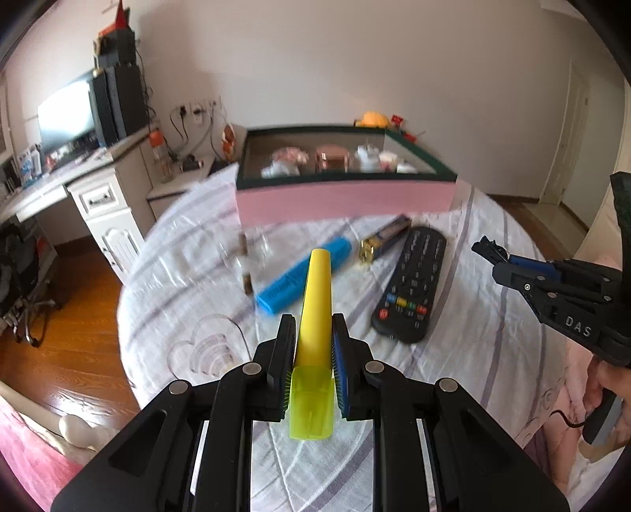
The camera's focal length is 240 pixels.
Question: Depth estimate for the point at column 383, row 394, please.
Answer: 61 mm

Question: Quick one: depth of the rose-gold round tin at column 332, row 158?
Answer: 283 mm

Question: I need to know: is the worktop at column 465, row 355 nearer the camera than the point at column 153, row 175 is? True or false?
Answer: true

Question: How far off is the yellow highlighter at column 316, row 315 from whoever took this picture?
Answer: 111 mm

Question: Looking at this photo, what's the depth of the point at column 363, row 397?
Answer: 65 mm

